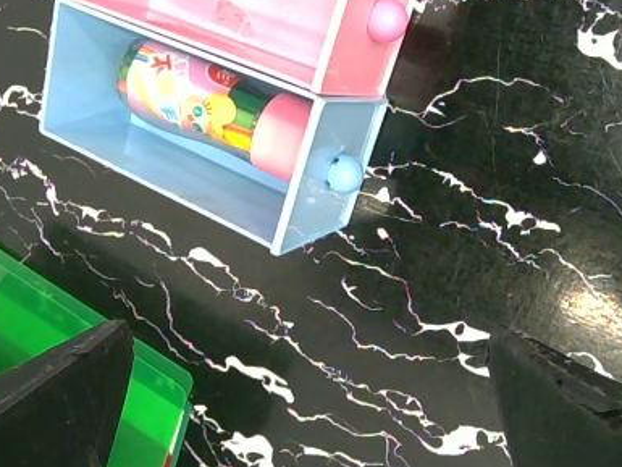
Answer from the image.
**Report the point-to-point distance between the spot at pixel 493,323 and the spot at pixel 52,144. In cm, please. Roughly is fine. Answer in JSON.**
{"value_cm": 33}

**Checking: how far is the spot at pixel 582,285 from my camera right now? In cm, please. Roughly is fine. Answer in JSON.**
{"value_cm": 30}

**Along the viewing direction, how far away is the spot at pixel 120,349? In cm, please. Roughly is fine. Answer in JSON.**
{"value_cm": 14}

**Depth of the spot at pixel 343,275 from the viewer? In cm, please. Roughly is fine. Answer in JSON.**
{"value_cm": 36}

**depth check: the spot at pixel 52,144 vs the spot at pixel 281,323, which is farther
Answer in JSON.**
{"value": "spot at pixel 52,144"}

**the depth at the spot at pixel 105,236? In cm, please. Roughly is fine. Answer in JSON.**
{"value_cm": 44}

